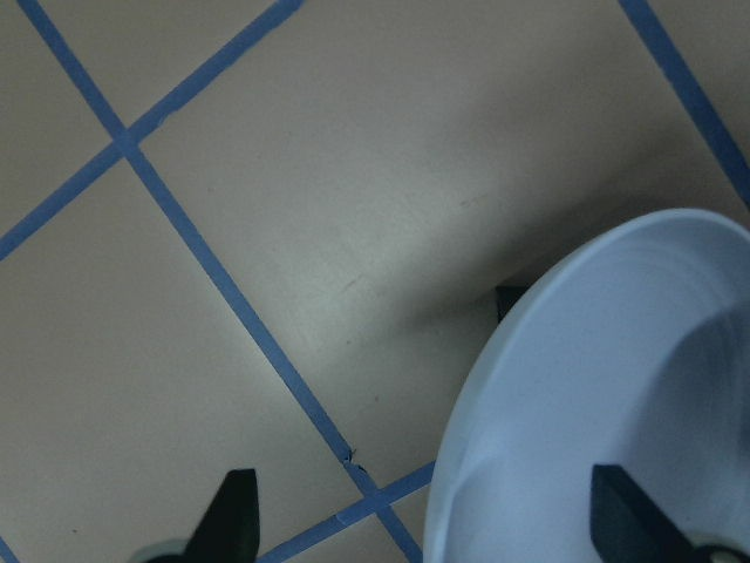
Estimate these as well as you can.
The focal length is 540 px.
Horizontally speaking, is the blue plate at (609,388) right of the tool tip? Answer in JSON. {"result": true}
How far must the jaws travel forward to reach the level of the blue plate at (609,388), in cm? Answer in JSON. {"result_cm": 6.5}
